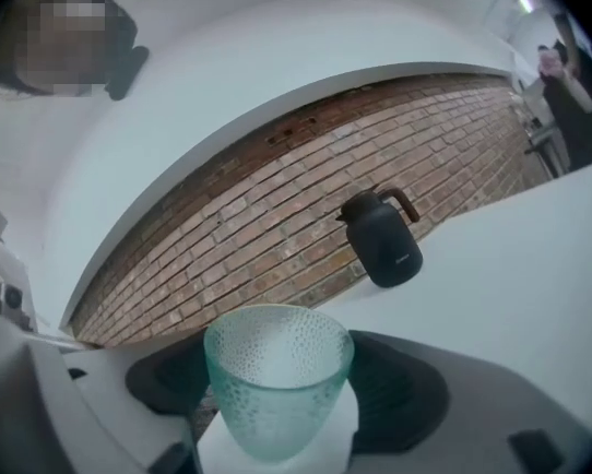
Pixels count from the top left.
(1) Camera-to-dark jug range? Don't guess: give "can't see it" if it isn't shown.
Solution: 0.32 m
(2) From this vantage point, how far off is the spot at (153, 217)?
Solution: 0.62 m
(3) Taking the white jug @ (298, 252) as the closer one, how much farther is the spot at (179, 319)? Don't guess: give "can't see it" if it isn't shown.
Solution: can't see it
